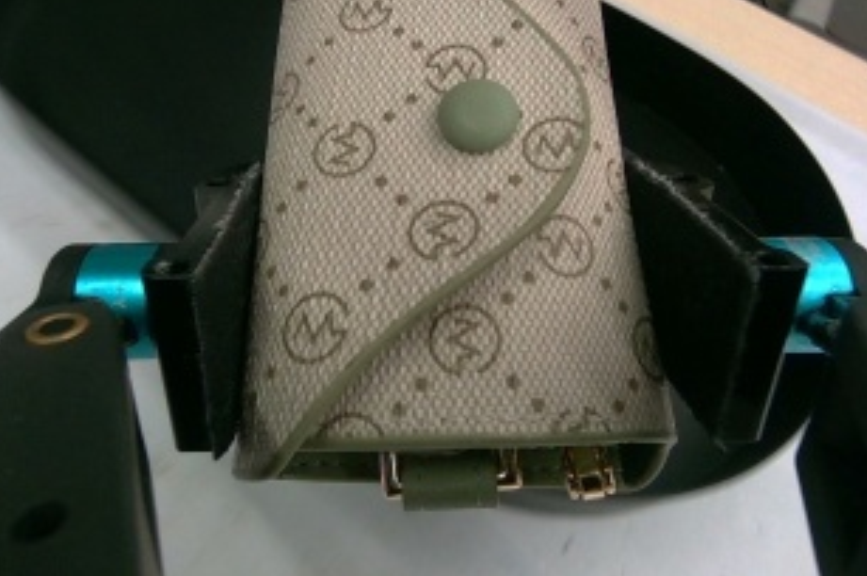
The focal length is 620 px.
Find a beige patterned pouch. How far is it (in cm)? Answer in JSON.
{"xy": [453, 354], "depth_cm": 8.2}
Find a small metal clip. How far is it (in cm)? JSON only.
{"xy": [591, 484], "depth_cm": 8.8}
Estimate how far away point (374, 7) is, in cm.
10.1
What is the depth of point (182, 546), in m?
0.141
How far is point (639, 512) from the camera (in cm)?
15.2
